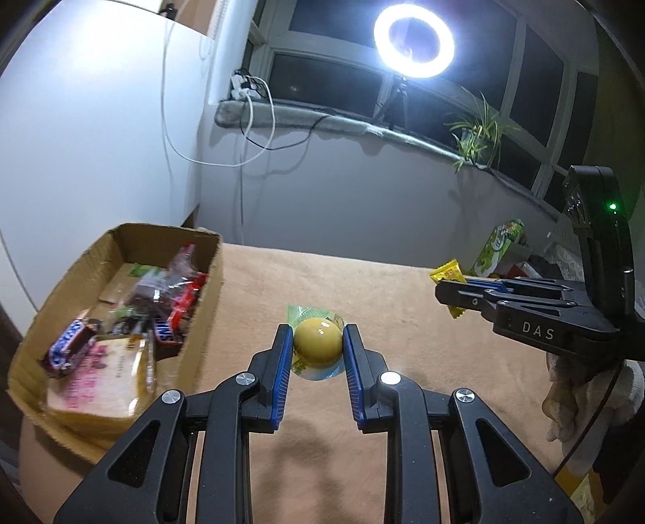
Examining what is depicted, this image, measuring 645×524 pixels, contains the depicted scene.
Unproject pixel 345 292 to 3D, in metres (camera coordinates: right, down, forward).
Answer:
(0.037, 0.032, 0.326)

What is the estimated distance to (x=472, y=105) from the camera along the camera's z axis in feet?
3.598

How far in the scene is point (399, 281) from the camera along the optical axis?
370 millimetres

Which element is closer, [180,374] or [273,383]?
[273,383]

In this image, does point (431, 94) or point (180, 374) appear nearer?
point (180, 374)

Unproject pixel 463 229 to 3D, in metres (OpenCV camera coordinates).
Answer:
(0.551, -0.150, 0.815)

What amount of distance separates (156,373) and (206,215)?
25.84 inches

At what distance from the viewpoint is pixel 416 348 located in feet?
0.894

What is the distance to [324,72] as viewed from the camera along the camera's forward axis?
104.6 centimetres

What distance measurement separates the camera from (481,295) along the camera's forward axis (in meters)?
0.143

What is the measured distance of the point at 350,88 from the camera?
1.109m

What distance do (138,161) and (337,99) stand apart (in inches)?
47.39

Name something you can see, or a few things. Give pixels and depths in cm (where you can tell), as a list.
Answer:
- round yellow jelly cup (317, 342): 11.1 cm
- ring light (413, 40)
- green carton (498, 246): 79.4 cm
- potted plant (478, 133): 57.8 cm
- cardboard box (202, 323)

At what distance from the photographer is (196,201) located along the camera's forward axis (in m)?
0.674

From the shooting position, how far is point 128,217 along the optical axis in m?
0.336

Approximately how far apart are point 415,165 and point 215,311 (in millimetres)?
687

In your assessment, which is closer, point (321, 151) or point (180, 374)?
point (180, 374)

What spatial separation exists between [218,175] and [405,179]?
0.570 m
